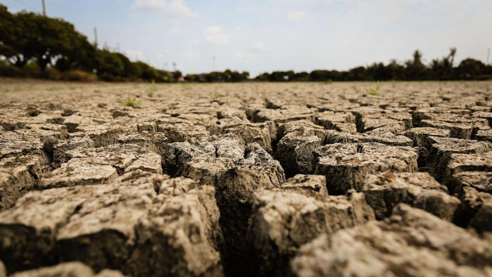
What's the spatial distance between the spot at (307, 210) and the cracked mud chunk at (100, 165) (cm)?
33.5 cm
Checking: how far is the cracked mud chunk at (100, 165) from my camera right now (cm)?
50.0 cm
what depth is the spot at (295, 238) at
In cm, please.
34.7 cm
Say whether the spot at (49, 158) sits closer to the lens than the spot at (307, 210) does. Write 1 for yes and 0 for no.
0
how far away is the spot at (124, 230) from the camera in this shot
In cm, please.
32.8 cm
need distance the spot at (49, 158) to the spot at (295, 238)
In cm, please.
52.9 cm
